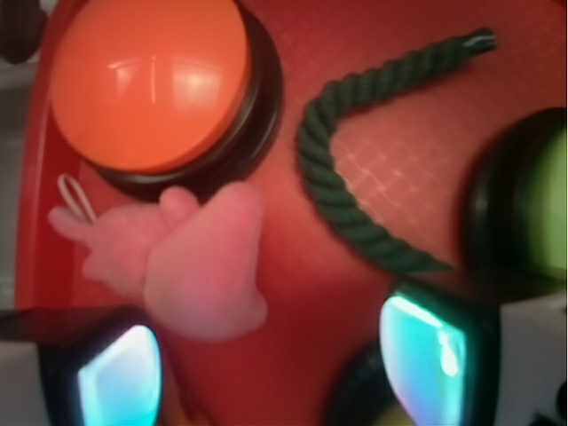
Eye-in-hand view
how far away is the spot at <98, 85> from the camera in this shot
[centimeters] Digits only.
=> 8.8
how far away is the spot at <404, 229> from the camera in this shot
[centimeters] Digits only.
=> 10.4
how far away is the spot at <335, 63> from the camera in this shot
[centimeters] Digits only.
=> 11.0
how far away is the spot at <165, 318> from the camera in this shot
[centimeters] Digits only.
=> 8.1
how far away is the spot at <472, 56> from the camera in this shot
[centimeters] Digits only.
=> 9.4
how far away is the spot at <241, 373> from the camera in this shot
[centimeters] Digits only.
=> 10.9
